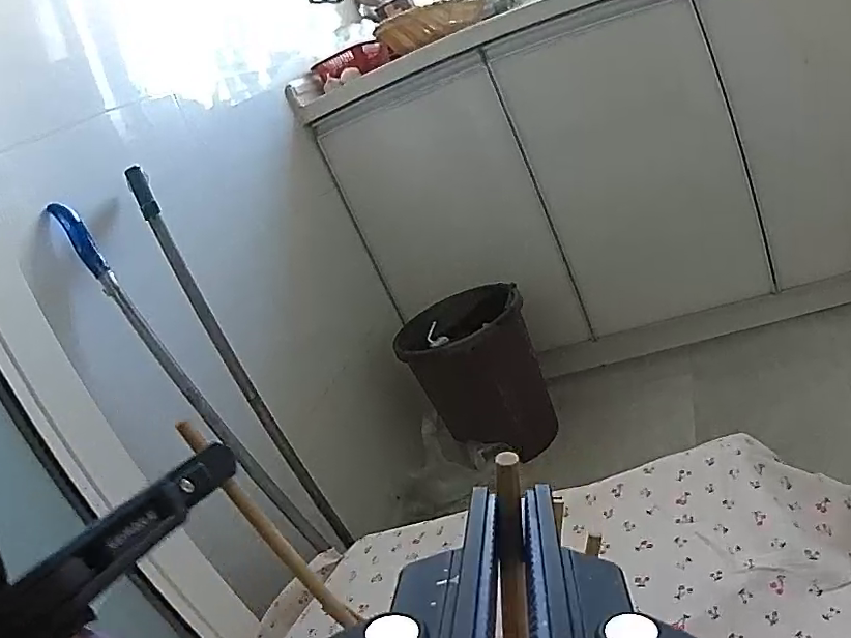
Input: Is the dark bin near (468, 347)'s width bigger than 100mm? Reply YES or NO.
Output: YES
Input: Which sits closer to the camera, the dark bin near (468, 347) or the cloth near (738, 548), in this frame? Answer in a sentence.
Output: Of the dark bin near (468, 347) and the cloth near (738, 548), nearest the camera position is the cloth.
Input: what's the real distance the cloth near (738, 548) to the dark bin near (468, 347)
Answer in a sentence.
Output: The Euclidean distance from the cloth near (738, 548) to the dark bin near (468, 347) measures 658mm.
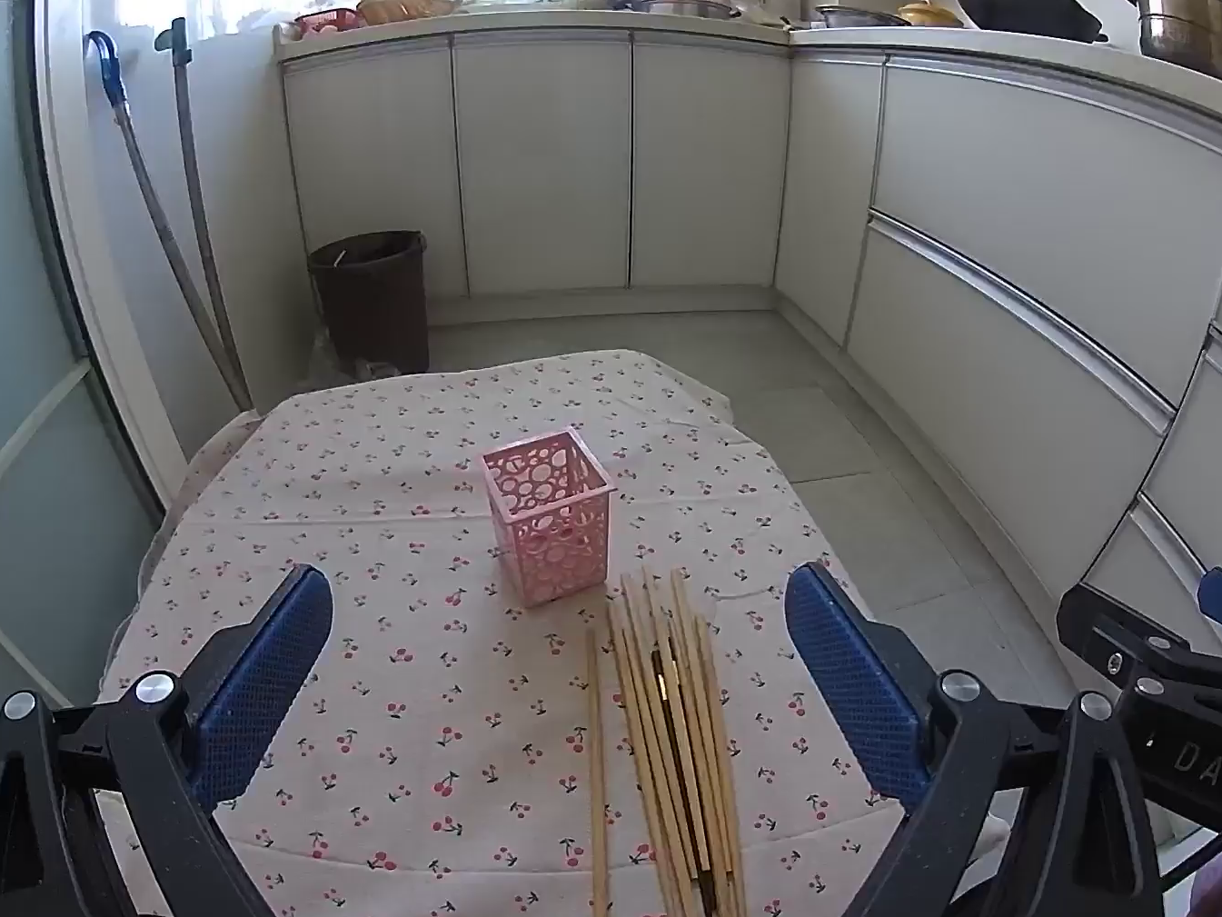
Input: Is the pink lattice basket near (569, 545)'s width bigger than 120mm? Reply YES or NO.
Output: NO
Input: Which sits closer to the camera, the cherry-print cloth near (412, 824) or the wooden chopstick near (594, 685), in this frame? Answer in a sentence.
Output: Of the cherry-print cloth near (412, 824) and the wooden chopstick near (594, 685), nearest the camera position is the cherry-print cloth.
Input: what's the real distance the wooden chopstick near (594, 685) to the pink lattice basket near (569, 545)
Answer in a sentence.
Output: The Euclidean distance from the wooden chopstick near (594, 685) to the pink lattice basket near (569, 545) measures 98mm.
